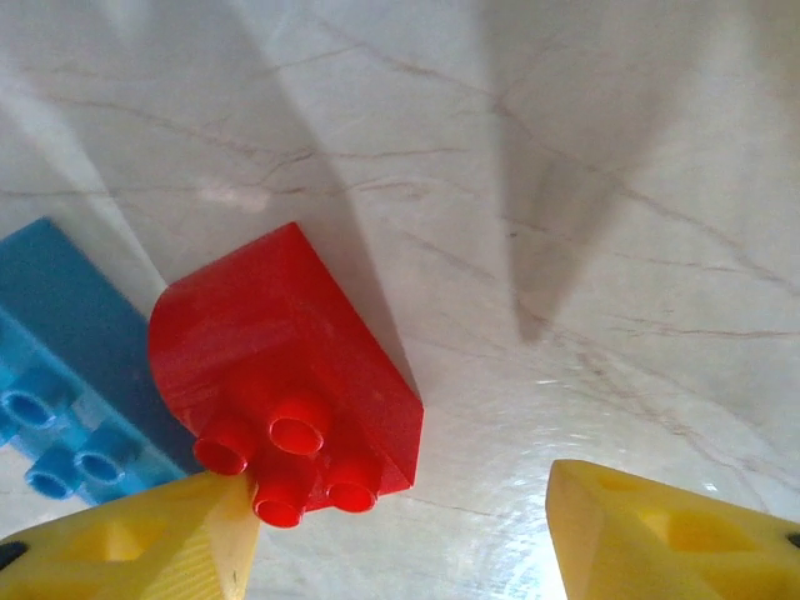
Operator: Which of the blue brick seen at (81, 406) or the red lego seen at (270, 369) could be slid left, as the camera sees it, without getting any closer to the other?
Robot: the blue brick
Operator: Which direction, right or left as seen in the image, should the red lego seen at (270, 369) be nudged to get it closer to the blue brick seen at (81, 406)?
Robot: left
